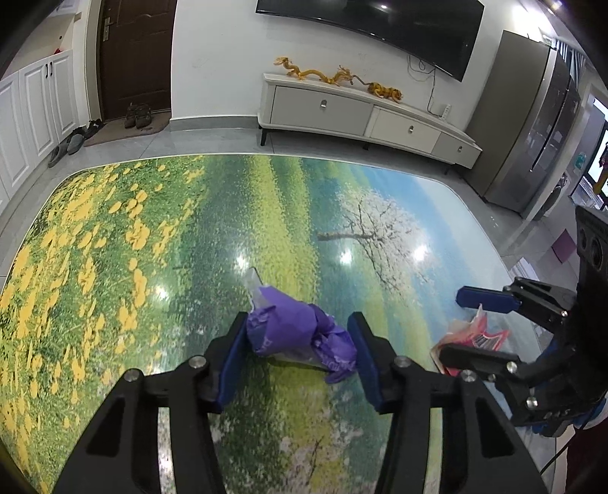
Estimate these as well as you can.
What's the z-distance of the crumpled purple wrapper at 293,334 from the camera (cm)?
9.7
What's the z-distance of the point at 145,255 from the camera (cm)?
14.2
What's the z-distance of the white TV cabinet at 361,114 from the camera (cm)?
117.3
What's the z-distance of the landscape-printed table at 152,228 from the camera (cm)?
15.8
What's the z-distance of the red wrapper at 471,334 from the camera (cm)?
13.4
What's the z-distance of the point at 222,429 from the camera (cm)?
8.9
